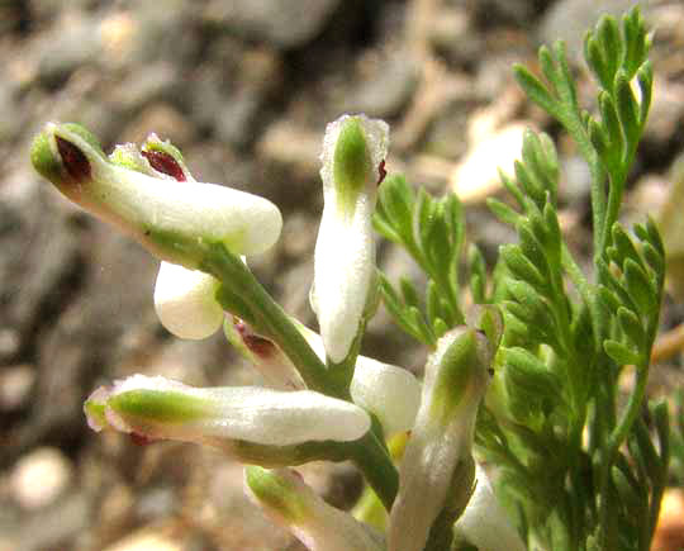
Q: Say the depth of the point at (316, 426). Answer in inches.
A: The point at (316, 426) has a depth from the camera of 2 in.
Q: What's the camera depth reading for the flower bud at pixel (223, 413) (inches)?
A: In this image, the depth of the flower bud at pixel (223, 413) is roughly 2 in.
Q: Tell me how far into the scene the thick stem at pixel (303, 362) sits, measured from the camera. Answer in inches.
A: The range from the camera to the thick stem at pixel (303, 362) is 2 in.
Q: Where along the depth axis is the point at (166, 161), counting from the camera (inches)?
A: The distance from the camera to the point at (166, 161) is 2 in.
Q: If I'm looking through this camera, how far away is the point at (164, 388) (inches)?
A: From where the picture was taken, the point at (164, 388) is about 2 in away.
